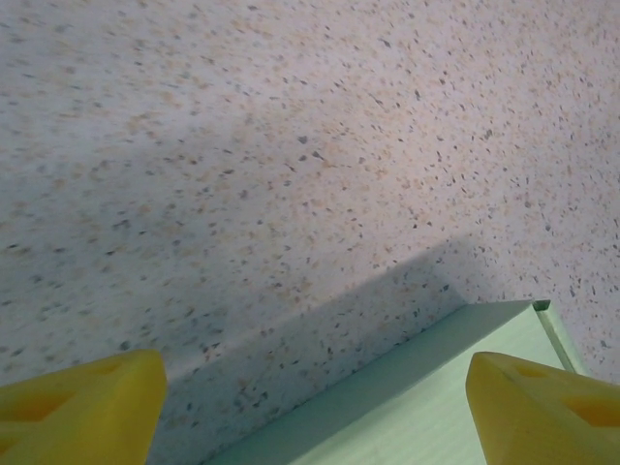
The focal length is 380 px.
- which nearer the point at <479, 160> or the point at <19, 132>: point at <19, 132>
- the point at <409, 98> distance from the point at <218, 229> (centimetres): 12.0
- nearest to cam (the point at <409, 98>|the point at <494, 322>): point at <494, 322>
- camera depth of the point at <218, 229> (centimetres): 15.1
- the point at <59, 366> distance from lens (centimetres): 12.5
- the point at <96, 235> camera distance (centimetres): 13.7
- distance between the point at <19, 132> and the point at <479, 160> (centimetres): 20.7
